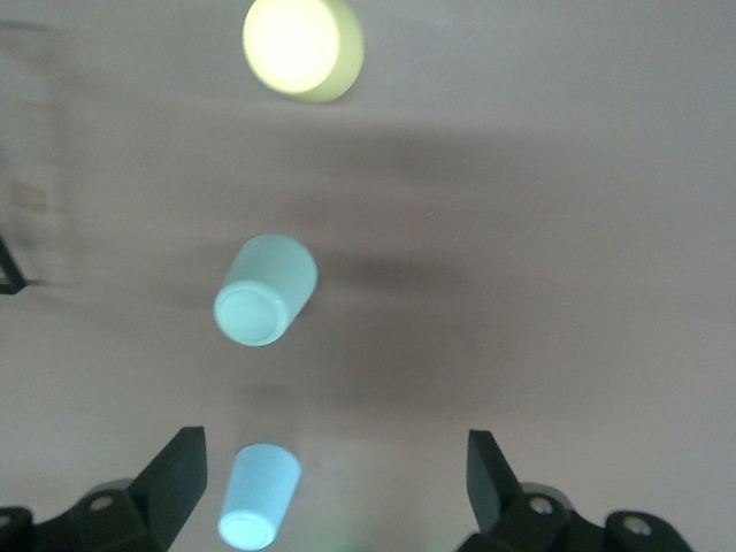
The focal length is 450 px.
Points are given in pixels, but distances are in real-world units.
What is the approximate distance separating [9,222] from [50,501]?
371mm

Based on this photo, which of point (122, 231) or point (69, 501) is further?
point (69, 501)

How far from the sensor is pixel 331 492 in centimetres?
52.3

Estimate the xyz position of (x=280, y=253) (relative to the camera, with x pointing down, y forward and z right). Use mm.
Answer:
(-20, 372, -76)

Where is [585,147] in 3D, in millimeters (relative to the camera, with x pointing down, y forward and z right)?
(-104, 352, 171)

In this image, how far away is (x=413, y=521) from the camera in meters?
0.537

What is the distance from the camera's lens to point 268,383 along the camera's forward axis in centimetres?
46.1

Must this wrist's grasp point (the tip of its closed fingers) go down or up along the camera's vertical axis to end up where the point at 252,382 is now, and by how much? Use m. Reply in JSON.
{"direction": "down", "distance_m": 0.049}

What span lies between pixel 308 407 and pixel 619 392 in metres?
0.319

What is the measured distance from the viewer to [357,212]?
15.05 inches

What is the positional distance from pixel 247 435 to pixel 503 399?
27.9cm

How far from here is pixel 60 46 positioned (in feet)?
1.109

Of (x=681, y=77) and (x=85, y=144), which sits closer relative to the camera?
(x=681, y=77)

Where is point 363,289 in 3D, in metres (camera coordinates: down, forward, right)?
(0.011, 0.412, -0.006)

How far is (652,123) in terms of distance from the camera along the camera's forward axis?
1.126 ft

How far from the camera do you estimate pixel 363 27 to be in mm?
325

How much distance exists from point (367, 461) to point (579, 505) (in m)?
0.254

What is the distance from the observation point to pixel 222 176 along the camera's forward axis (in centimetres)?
37.4

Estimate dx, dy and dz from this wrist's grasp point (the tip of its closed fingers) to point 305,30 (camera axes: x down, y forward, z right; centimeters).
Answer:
(-20.1, 8.9, -2.7)

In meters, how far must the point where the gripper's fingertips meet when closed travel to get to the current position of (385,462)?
0.369

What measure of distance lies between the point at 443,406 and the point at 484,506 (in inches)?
13.62

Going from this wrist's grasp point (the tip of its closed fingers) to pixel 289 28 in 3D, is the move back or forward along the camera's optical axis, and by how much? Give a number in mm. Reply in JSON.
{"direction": "forward", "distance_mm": 88}

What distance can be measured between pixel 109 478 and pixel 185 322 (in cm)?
25.7

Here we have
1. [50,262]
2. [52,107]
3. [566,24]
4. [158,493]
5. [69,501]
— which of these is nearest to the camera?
[158,493]

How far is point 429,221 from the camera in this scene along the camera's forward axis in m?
0.383

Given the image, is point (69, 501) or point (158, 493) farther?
point (69, 501)

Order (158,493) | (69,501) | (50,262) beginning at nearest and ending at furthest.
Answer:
(158,493) → (50,262) → (69,501)
